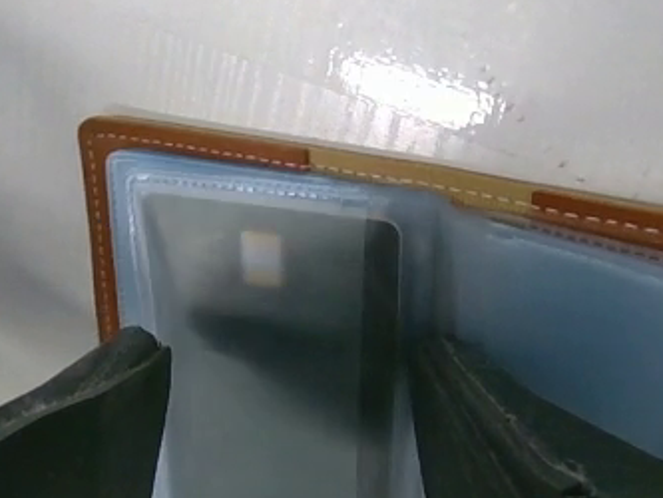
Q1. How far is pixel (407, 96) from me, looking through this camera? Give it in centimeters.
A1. 13.9 cm

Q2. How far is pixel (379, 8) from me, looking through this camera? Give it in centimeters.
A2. 13.7 cm

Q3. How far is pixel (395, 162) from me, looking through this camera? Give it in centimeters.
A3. 14.3 cm

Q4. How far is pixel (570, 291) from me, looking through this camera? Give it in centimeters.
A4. 13.1 cm

